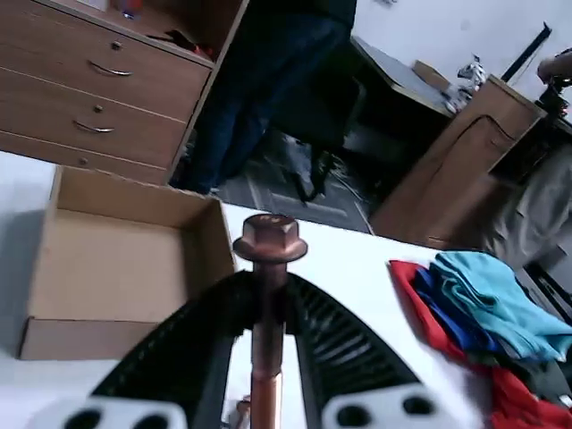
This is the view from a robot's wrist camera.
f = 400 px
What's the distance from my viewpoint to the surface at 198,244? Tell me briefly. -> In this image, the depth of the surface at 198,244 is roughly 42.3cm.
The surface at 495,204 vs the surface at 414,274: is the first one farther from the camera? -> yes
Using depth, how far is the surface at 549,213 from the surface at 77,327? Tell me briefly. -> Straight-line distance, the surface at 549,213 to the surface at 77,327: 209.3cm.
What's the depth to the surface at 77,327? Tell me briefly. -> Along the camera's viewing axis, the surface at 77,327 is 25.5cm out.
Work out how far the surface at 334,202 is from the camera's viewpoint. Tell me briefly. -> Measured from the camera, the surface at 334,202 is 244.3cm away.
